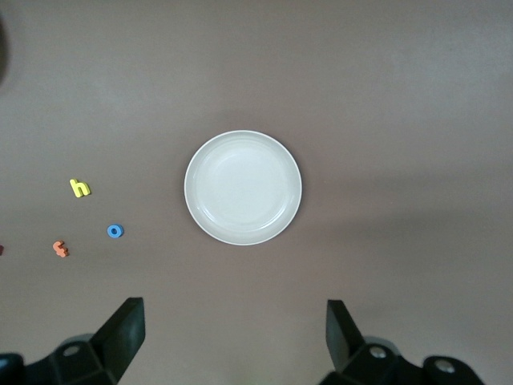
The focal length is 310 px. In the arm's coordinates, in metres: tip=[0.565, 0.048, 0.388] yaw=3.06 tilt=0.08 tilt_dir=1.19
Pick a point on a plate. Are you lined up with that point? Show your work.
Plate: at (243, 178)
Where the gripper would land: (254, 186)
Error right in the image ≈ -0.020 m
Error up in the image ≈ 0.014 m
Image right, in the arm's axes = (cos(yaw), sin(yaw)) = (cos(3.06), sin(3.06)) = (-0.997, 0.082)
Image up, in the arm's axes = (-sin(yaw), cos(yaw)) = (-0.082, -0.997)
Move = error right × image right + error up × image up = -0.020 × (-0.997, 0.082) + 0.014 × (-0.082, -0.997) = (0.019, -0.016) m
Goal = tip + move = (0.565, 0.048) + (0.019, -0.016) = (0.584, 0.032) m
Length of the move = √(0.019² + (-0.016)²) = 0.025 m
Lined up (within 0.02 m)? 0.025 ≥ 0.02, so no
